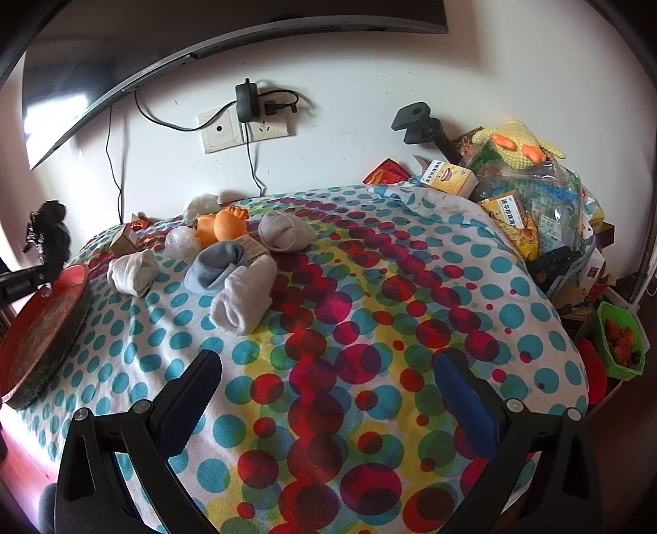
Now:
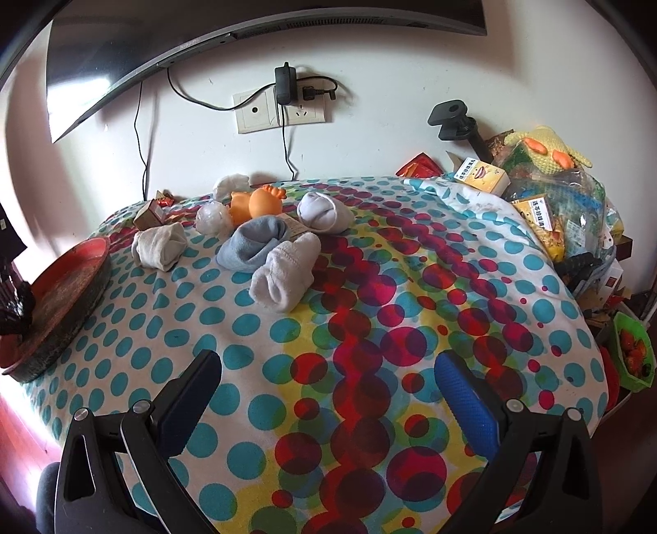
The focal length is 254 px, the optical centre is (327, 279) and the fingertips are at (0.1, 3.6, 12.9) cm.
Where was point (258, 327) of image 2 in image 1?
[222, 350]
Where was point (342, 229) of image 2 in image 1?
[303, 246]
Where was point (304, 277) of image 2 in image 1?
[261, 300]
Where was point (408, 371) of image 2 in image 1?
[362, 389]
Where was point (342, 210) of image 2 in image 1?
[301, 227]
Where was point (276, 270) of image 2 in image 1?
[232, 296]
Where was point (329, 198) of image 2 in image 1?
[289, 216]
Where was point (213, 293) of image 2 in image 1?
[182, 317]
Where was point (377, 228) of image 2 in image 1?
[338, 242]
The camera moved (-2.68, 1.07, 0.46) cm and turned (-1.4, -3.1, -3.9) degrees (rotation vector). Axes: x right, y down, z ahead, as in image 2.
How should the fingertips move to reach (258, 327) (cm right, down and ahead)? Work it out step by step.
Same point in image 1: (222, 350)
Lens distortion: too large to triangulate
Depth by eye ~ 19.7 cm
Right of the camera ~ -5.6 cm
Down from the camera ~ 4.0 cm
Offset = (right, down, depth) - fingertips = (-5.6, 4.0, 19.7) - (0.1, 3.6, 12.9) = (-5.7, 0.4, 6.8) cm
Is that point where the fingertips would close? no
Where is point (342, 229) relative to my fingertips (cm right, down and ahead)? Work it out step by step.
Same point in image 1: (303, 246)
Lens distortion: small
With the camera's turn undone = (303, 246) rotated by (1.4, 3.1, 3.9) degrees = (319, 239)
Disparity in x = 319 - 342 = -23 px
Pixels from centre = 319 - 327 = -8 px
Depth = (focal length * move right - pixels from centre * move ahead) / disparity = (254 * (-2.68) - (-8) * 0.46) / (-23) = (-680.72 - (-3.68)) / (-23) = -677.04 / (-23) = 29.4 cm
Right of the camera = (x - centre x) * depth / focal length = (342 - 327) * 29.4 / 254 = 1.7 cm
Down from the camera = (y - centre y) * depth / focal length = (229 - 279) * 29.4 / 254 = -5.8 cm
Offset = (right, down, depth) - fingertips = (1.7, -5.8, 29.4) - (0.1, 3.6, 12.9) = (1.6, -9.4, 16.5) cm
Is that point where the fingertips would close? no
